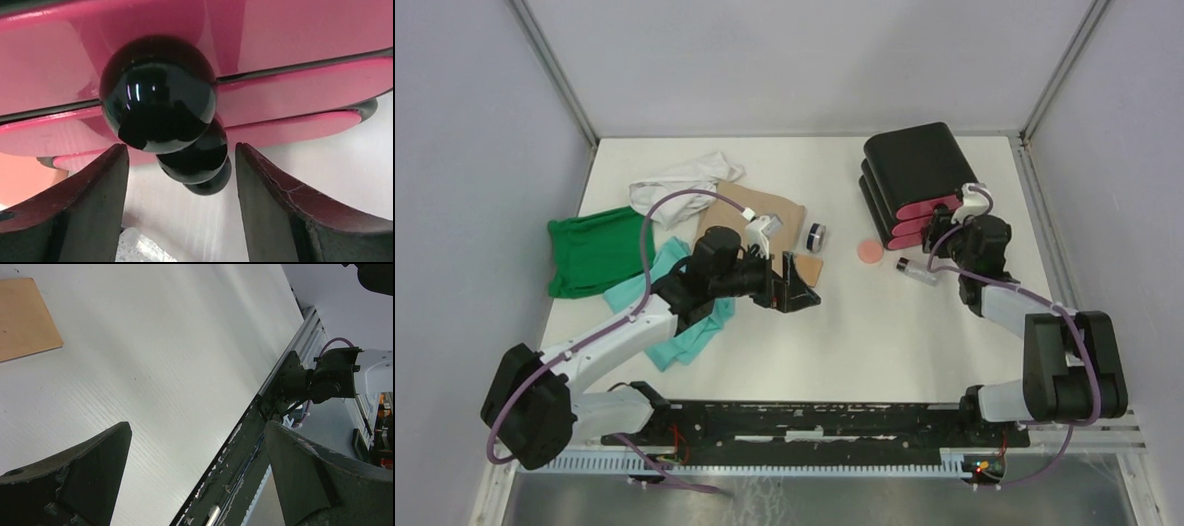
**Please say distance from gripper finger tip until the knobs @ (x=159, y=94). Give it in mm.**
70 mm.

